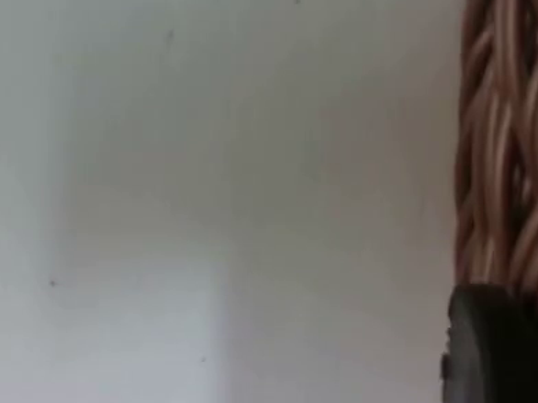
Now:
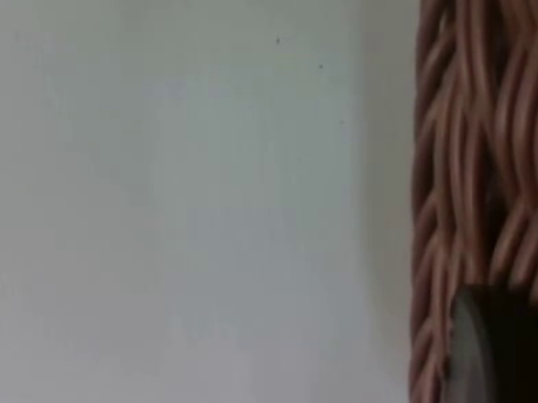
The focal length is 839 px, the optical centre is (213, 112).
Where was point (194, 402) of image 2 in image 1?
out of view
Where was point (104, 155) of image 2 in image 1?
out of view
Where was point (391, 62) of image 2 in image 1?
out of view
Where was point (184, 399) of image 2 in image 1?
out of view
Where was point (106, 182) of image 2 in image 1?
out of view
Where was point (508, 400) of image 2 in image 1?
on the gripper
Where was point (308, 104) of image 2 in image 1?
out of view
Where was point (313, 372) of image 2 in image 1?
out of view
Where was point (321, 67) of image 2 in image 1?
out of view
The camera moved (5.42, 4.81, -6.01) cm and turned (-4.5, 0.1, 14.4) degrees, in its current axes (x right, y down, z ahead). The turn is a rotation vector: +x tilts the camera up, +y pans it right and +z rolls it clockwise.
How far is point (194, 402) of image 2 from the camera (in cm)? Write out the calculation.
Match in image 1: out of view, so can't triangulate
Depth by eye ≈ 24.5 cm
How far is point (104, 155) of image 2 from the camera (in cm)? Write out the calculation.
Match in image 1: out of view, so can't triangulate
Depth by eye ≈ 22.0 cm
